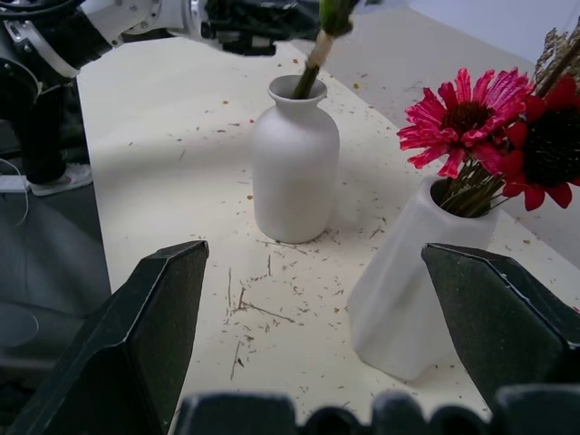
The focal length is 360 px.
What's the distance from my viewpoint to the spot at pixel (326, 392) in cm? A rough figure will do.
24 cm
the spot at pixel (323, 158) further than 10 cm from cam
yep
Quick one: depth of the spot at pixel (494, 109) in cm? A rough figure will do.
14 cm
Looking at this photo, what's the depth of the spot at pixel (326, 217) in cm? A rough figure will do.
33 cm
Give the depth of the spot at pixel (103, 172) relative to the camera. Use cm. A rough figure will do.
40 cm
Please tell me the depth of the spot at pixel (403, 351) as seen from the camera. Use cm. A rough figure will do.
22 cm
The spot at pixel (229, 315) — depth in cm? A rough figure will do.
28 cm
